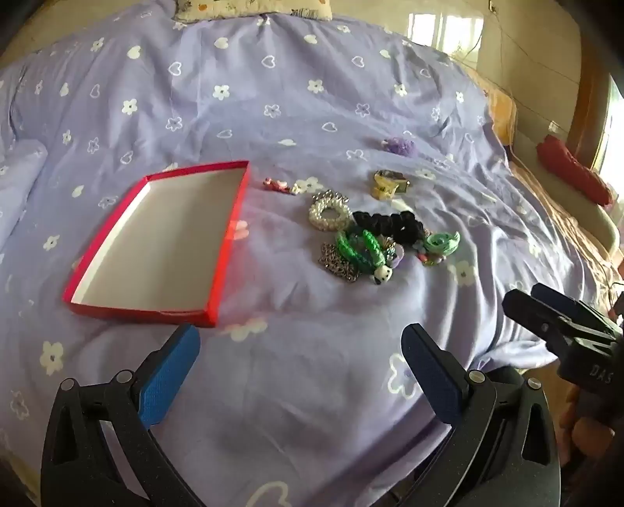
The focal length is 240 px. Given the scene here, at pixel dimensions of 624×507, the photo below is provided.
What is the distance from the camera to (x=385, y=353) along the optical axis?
16.6 cm

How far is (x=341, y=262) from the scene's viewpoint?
9.91 inches

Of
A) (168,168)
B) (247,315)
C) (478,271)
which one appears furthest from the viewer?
(168,168)

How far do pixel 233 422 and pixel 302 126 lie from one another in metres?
0.565

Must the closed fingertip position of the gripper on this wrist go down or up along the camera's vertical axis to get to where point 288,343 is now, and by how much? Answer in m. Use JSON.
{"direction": "down", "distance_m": 0.028}

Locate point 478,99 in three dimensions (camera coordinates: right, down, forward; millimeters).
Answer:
(641, -567, 544)

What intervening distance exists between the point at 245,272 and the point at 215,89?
0.499 meters

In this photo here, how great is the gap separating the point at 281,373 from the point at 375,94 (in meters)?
0.676

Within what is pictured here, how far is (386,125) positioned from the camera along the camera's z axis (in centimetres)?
56.6

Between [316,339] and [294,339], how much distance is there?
1.6 cm

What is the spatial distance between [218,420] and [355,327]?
0.397ft

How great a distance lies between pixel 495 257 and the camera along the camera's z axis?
0.251m

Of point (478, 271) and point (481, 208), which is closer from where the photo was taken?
point (478, 271)

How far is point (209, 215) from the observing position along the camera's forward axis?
315mm

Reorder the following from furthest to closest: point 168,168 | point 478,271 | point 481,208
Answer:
point 168,168
point 481,208
point 478,271

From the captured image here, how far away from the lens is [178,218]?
12.39 inches

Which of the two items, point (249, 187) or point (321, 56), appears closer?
point (249, 187)

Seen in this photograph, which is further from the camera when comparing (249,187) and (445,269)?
(249,187)

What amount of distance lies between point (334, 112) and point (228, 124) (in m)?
0.274

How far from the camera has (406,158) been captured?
17.92 inches

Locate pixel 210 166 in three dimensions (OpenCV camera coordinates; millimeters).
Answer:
(-157, -156, 376)

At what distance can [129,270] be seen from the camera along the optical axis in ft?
0.812

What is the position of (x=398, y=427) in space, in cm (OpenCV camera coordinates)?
(7.4, 12.9, 13.7)

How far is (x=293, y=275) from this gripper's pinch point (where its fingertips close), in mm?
110

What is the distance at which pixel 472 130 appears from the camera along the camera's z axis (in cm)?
57.8

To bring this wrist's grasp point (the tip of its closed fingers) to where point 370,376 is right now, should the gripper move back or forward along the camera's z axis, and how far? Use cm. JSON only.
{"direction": "forward", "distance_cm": 2.4}

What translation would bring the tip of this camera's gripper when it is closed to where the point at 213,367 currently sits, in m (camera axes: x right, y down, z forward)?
(-0.060, 0.042, 0.015)
